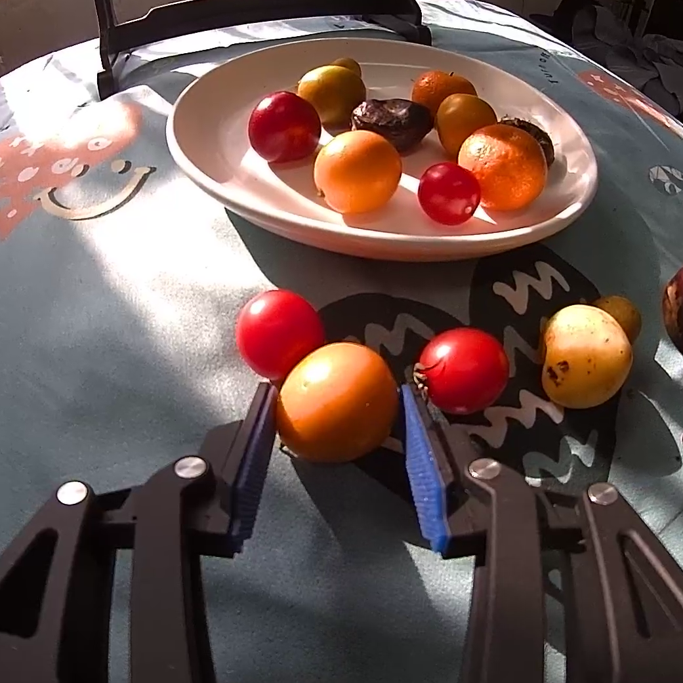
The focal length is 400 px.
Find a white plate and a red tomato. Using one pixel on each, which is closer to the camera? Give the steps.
White plate: pixel (210, 147), depth ≈ 20.8 cm
Red tomato: pixel (279, 327), depth ≈ 13.1 cm
Depths: 13.1 < 20.8
Answer: red tomato
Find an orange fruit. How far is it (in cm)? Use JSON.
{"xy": [505, 159], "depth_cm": 16.8}
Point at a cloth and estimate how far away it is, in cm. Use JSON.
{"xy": [9, 348], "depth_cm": 13.6}
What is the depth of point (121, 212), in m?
0.195
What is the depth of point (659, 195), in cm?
22.8
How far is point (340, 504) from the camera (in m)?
0.115
